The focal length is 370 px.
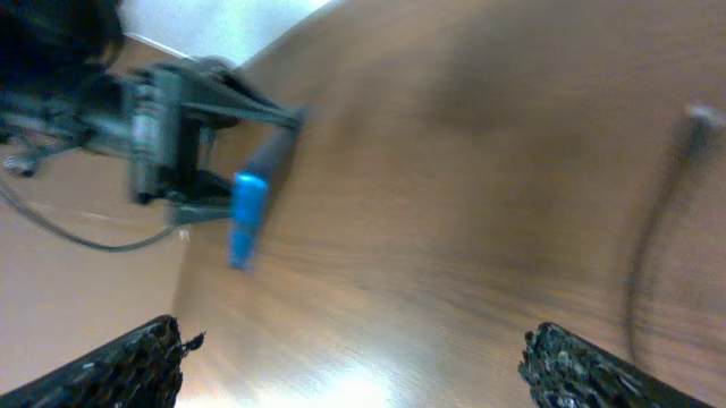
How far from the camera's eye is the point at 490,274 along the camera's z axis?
27.5cm

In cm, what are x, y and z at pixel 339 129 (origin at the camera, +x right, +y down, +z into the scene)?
(-2.6, -9.6, 48.5)

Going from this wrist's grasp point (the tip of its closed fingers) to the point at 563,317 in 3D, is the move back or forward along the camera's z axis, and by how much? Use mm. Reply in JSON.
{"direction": "forward", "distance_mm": 136}

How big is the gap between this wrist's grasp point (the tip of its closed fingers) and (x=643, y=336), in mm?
190

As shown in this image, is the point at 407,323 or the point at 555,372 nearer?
the point at 555,372

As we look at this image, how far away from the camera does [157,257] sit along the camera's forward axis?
834mm

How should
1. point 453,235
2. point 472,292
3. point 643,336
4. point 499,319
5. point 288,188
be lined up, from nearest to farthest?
point 643,336, point 499,319, point 472,292, point 453,235, point 288,188

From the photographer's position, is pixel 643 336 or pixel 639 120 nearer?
pixel 643 336

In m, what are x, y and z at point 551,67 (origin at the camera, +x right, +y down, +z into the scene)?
(0.146, -0.103, 0.277)

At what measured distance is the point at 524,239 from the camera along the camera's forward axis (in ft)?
0.86

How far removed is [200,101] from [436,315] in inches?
9.44

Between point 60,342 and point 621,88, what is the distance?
981 mm

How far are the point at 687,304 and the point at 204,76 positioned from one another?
0.31 m

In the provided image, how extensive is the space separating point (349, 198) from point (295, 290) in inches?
5.61

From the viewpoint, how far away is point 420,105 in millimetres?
378

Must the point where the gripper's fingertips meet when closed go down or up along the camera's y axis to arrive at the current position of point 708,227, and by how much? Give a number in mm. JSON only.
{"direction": "up", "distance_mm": 22}

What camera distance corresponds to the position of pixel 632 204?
217mm

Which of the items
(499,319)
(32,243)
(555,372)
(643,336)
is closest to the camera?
(555,372)

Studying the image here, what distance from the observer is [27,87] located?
0.784 ft

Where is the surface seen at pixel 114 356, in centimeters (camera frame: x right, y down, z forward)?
(-4.8, 3.0, 7.0)

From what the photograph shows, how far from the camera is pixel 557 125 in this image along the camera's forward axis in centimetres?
26.3

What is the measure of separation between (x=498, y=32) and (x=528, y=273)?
0.21 metres

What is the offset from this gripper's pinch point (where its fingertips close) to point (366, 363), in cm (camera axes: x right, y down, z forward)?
(0.7, 11.7, 25.3)

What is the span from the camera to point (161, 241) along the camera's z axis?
0.84 metres

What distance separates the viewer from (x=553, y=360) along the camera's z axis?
8.6 cm

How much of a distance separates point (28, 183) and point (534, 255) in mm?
878

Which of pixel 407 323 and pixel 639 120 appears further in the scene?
pixel 407 323
